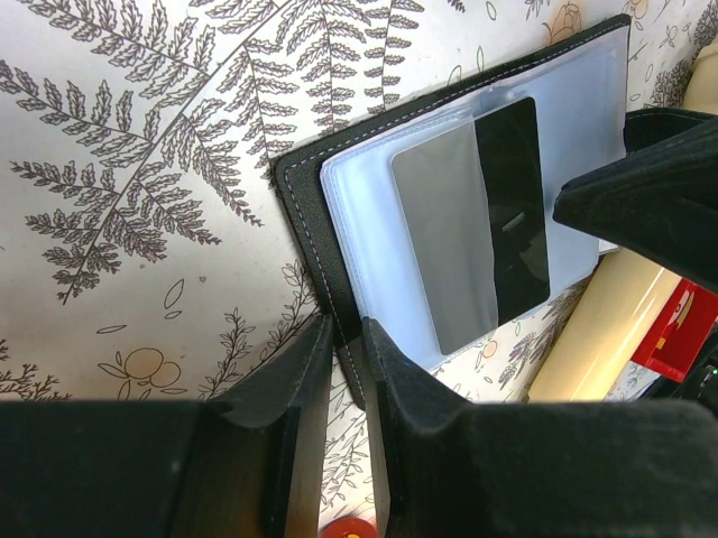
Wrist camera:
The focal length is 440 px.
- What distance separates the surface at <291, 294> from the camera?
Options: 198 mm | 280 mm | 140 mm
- 140 mm
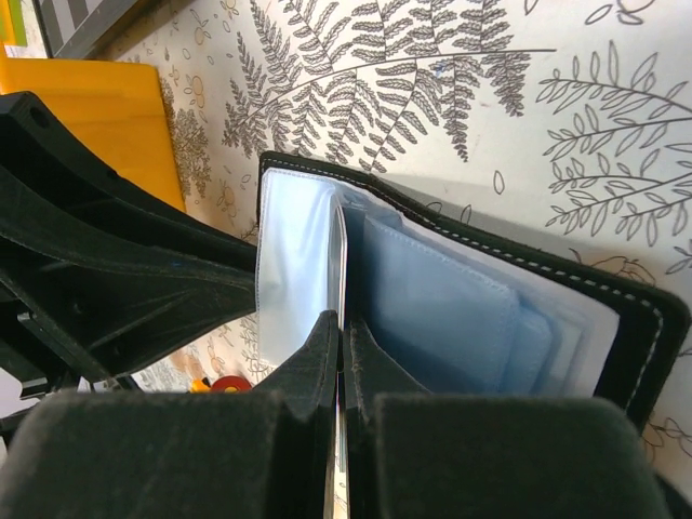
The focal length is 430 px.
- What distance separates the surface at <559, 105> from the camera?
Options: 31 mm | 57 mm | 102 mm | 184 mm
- 102 mm
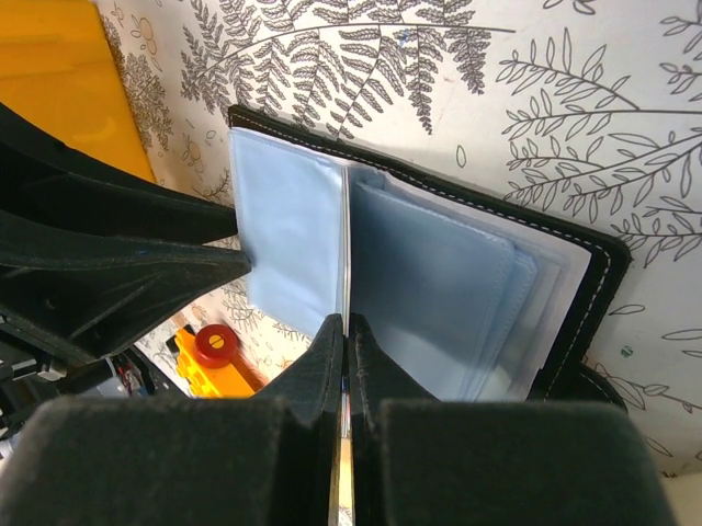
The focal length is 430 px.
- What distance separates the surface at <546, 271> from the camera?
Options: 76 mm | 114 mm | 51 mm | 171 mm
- 114 mm
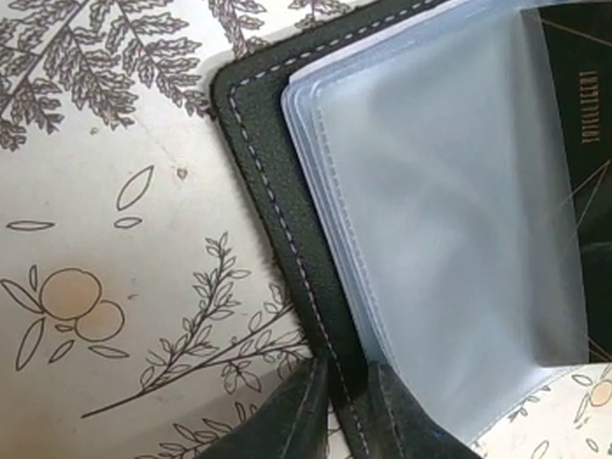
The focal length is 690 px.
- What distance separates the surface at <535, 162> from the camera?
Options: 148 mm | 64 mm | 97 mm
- 148 mm
